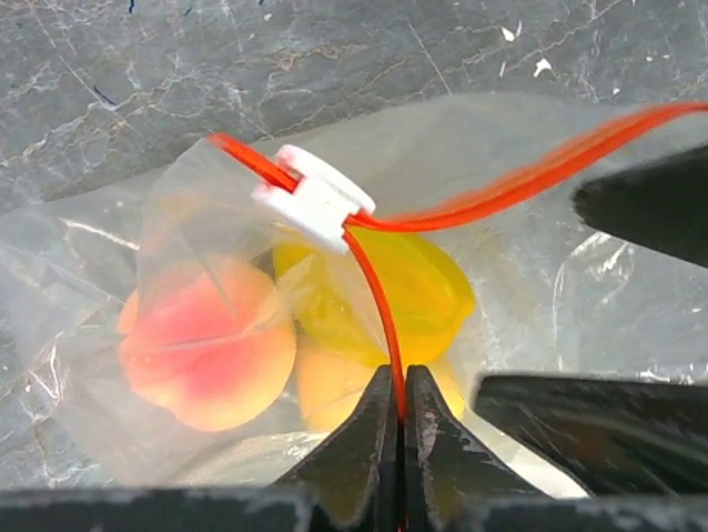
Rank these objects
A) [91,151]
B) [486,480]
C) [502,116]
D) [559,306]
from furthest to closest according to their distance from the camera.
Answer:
1. [559,306]
2. [502,116]
3. [91,151]
4. [486,480]

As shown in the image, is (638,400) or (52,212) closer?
(638,400)

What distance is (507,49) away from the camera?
0.314 m

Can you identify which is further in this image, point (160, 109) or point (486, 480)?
point (160, 109)

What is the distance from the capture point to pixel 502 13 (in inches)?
12.21

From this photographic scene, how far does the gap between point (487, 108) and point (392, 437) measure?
25.3 cm

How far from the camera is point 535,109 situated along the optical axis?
12.62 inches

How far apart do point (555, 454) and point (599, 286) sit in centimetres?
23.8

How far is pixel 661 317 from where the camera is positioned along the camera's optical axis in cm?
35.1

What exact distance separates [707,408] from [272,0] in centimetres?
27.0

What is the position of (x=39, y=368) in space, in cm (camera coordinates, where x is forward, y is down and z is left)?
(30.8, 5.1, 15.5)

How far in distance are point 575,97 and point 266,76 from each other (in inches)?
6.46

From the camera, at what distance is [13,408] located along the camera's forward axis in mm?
310

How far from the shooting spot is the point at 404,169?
317 mm

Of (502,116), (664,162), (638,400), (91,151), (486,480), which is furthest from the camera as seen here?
(502,116)

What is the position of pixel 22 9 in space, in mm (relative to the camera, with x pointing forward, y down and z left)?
(283, -112, 145)

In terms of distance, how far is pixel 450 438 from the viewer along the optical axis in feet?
0.308

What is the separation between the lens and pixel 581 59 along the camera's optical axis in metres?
0.320

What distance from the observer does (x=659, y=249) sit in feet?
0.546

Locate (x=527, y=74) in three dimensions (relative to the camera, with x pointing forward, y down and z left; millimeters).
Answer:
(317, -102, -93)

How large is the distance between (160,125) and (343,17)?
10.2 cm

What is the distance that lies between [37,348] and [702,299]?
37.6cm

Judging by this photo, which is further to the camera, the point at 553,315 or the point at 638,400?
the point at 553,315
